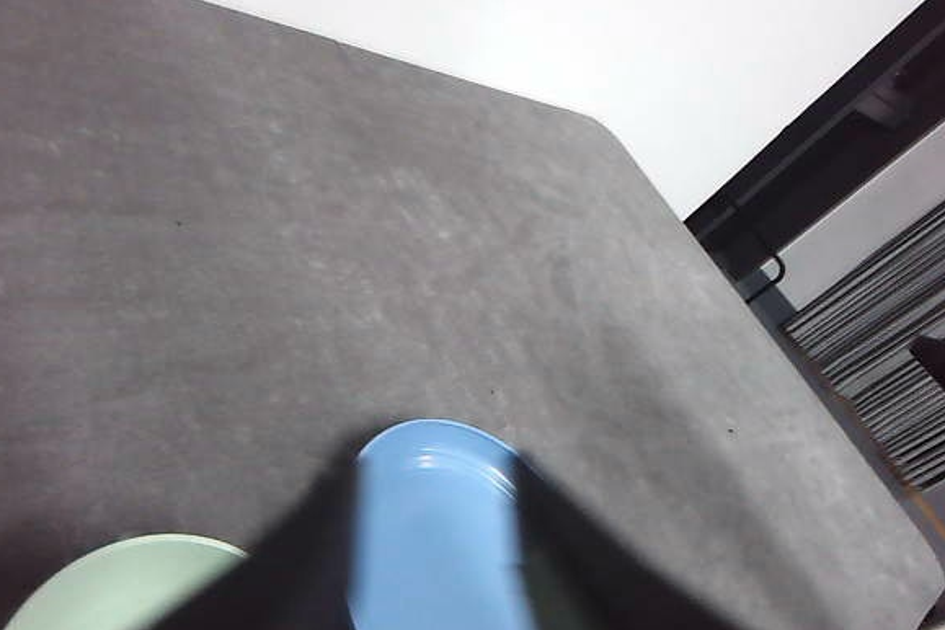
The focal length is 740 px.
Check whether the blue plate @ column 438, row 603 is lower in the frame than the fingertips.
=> Yes.
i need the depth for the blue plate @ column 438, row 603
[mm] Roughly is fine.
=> 415 mm.
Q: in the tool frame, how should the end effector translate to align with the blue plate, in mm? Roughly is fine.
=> 1 mm left and 234 mm down.
